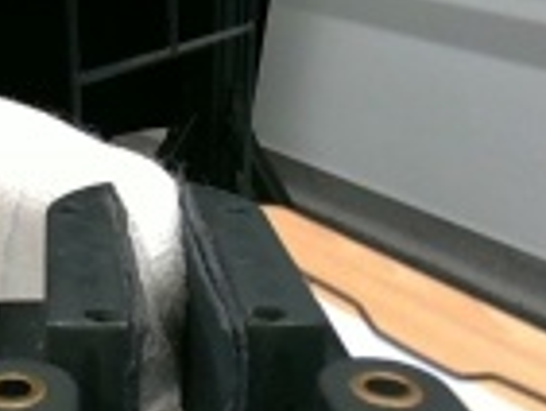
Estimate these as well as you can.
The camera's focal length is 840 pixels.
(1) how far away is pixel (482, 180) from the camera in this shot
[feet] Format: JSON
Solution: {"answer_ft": 5.5}
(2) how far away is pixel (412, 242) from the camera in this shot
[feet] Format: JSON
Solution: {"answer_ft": 5.9}
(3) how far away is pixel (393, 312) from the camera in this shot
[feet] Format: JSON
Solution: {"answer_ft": 1.9}
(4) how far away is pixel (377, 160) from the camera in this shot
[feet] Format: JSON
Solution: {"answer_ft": 5.9}
